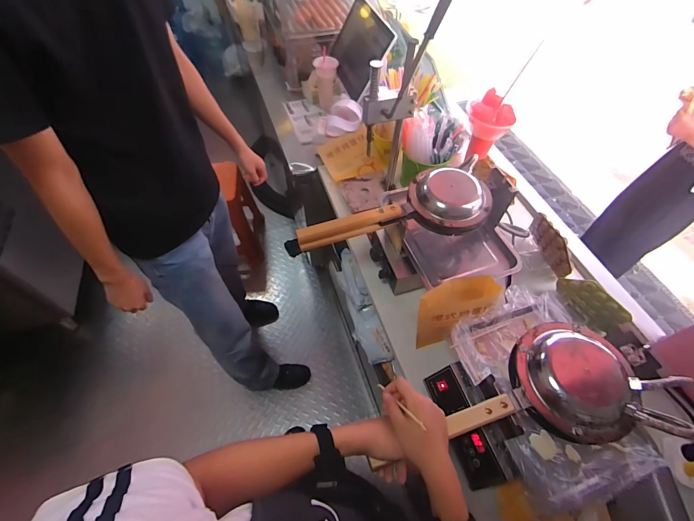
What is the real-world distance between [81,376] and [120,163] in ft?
4.54

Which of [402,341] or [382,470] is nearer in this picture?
[382,470]

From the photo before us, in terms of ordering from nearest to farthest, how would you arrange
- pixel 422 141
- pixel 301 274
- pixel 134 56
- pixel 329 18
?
pixel 134 56 < pixel 422 141 < pixel 329 18 < pixel 301 274

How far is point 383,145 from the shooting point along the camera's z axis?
3.744 ft

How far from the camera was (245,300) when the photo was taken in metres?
1.62

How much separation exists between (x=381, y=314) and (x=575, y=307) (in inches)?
18.82

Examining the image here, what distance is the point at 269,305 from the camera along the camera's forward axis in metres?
1.69

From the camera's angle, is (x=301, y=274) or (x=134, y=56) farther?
(x=301, y=274)

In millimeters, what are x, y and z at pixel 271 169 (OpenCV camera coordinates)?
(-512, -612, 2287)

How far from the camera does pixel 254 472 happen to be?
40.4cm

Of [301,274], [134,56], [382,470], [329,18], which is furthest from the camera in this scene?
[301,274]

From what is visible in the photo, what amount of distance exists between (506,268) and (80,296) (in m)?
1.81

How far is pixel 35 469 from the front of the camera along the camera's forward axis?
138.9 centimetres

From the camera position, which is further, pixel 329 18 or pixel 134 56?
pixel 329 18

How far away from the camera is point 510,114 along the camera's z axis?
3.287ft

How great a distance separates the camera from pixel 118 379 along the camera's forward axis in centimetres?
157.9

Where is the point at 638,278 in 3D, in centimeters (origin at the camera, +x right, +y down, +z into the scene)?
(172.4, 10.7, 200.5)

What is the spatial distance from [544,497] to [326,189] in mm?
942

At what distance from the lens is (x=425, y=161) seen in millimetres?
984

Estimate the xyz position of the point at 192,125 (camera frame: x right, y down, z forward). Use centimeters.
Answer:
(-36.1, -31.4, 79.0)

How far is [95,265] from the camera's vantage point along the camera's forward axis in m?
0.73

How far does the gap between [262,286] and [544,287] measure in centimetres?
137.0

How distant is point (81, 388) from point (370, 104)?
1.73m
